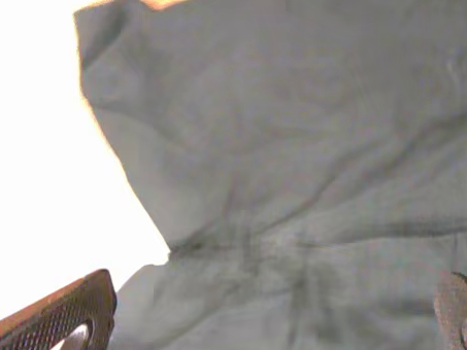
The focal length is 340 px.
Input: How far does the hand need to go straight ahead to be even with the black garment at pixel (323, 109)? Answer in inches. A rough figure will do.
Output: 8 inches
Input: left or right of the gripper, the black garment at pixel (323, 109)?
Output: right
